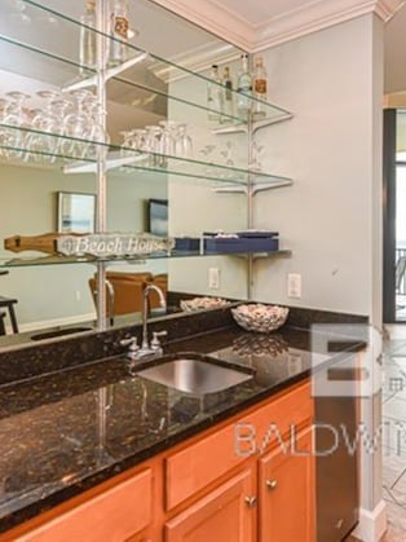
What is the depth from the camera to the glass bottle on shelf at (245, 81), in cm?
233.4
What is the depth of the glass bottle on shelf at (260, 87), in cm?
231.6
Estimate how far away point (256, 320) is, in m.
2.154
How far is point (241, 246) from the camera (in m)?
2.094
